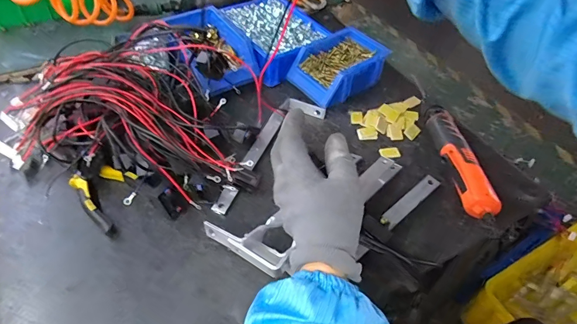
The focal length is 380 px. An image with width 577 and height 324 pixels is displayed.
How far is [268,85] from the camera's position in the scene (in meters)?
0.699

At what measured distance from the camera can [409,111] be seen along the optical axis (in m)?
0.665

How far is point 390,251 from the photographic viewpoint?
17.56 inches

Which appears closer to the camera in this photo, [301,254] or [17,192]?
[301,254]

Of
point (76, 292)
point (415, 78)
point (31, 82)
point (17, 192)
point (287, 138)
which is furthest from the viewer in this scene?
point (415, 78)

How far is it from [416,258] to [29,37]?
2.680ft

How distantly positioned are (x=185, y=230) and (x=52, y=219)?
17.1 cm

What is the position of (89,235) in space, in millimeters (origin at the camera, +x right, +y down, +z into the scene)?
(-251, 93, 480)

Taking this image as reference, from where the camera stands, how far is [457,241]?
1.649ft

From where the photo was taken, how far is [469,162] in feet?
1.763

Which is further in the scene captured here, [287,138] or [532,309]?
[532,309]

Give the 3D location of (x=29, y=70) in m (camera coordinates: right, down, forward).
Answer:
(-0.469, -0.166, 0.689)

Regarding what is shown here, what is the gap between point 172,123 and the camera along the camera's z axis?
21.69 inches

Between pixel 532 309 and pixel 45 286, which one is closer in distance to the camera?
pixel 45 286

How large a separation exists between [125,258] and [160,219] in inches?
2.59

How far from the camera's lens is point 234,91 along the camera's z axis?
66.3 centimetres

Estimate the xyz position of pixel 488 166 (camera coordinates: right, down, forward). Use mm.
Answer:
(302, 7, 574)

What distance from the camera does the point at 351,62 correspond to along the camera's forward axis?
2.227ft

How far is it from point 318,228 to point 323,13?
0.706 meters

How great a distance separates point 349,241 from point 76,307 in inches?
12.41

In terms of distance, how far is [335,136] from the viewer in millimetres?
365

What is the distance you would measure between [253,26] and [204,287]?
1.639ft

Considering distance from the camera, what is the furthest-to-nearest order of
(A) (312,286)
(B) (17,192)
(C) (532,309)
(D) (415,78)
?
(D) (415,78)
(C) (532,309)
(B) (17,192)
(A) (312,286)
